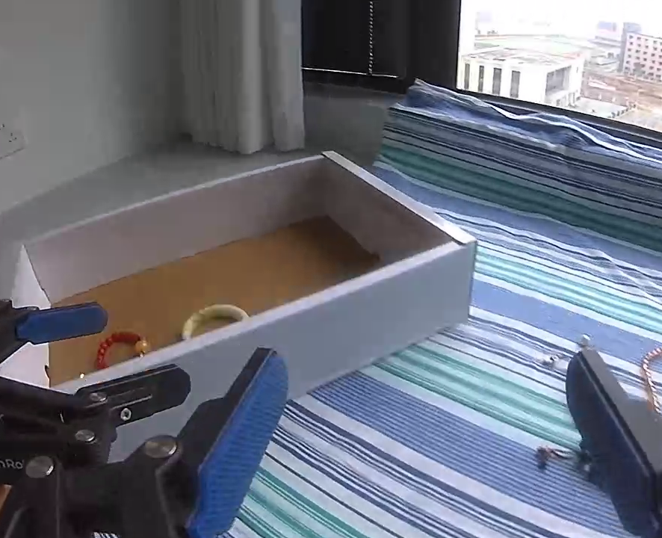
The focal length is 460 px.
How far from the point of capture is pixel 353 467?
13.93 inches

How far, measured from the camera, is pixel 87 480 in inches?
3.05

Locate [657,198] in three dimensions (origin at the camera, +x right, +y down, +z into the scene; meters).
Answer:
(0.479, -0.099, 0.549)

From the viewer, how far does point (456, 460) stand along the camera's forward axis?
348 mm

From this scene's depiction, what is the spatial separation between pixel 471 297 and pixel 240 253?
1.061 feet

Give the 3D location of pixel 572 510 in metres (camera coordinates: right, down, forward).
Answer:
(0.175, 0.195, 0.285)

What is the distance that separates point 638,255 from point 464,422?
401mm

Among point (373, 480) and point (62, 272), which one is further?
point (62, 272)

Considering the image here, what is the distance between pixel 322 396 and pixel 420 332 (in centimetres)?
12.3

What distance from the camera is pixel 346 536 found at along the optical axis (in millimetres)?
302

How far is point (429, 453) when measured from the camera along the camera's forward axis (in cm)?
35.7

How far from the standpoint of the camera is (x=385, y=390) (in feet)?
1.39

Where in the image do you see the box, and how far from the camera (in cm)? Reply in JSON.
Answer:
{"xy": [258, 319], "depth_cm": 36.8}

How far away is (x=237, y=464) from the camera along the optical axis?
0.308 ft

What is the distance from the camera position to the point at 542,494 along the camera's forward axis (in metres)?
0.30

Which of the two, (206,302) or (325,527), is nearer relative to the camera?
(325,527)

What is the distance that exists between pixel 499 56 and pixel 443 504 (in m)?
0.82

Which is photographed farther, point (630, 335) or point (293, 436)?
point (630, 335)
